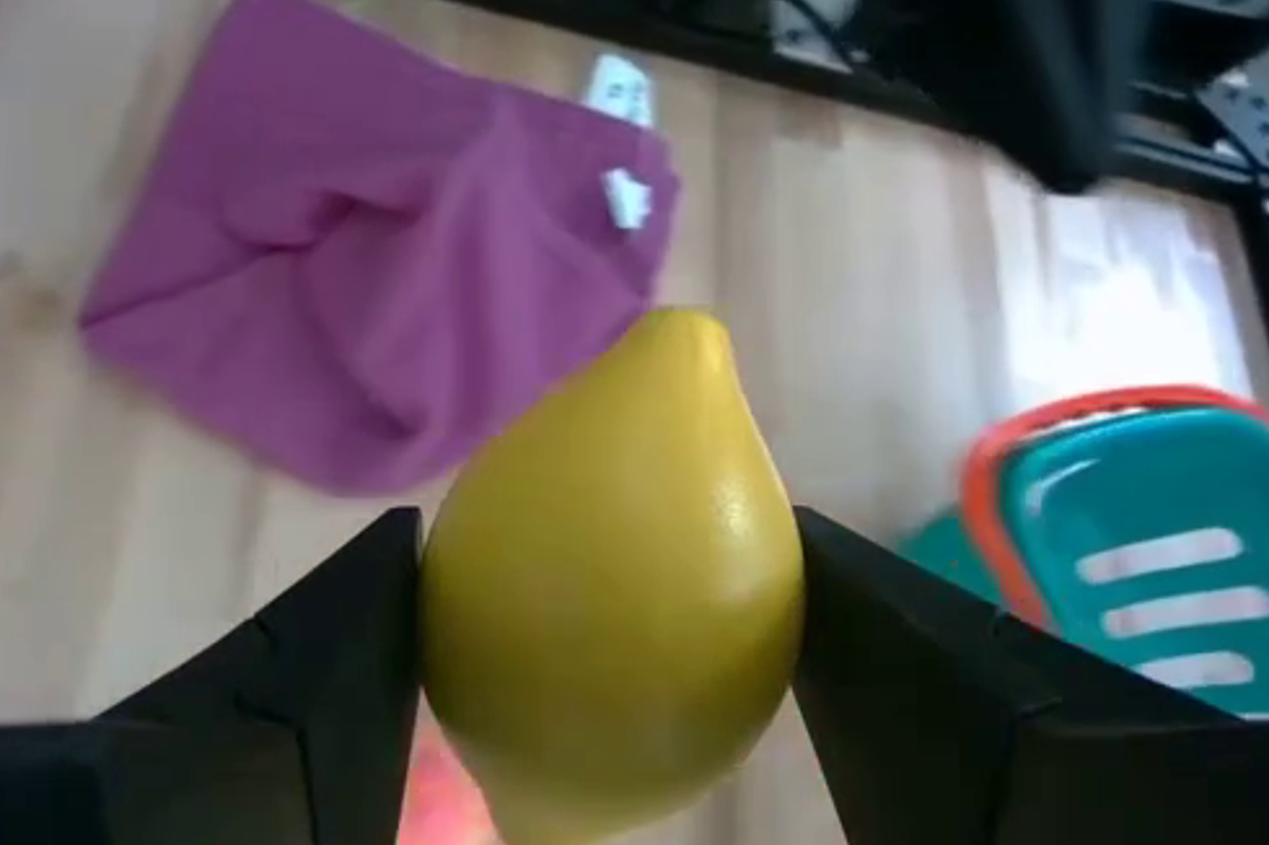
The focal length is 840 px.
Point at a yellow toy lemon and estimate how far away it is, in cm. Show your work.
Position in the image: (609, 625)
Endpoints: (530, 410), (701, 791)
Size in pixels = √((701 − 530)² + (791 − 410)²) = 418 px
True size ≈ 4.5 cm
Depth = focal length × true size / size in pixels = 840 × 4.5 / 418 = 9.0 cm
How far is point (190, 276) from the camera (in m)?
0.33
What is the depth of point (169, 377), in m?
0.32
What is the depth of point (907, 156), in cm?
47.1
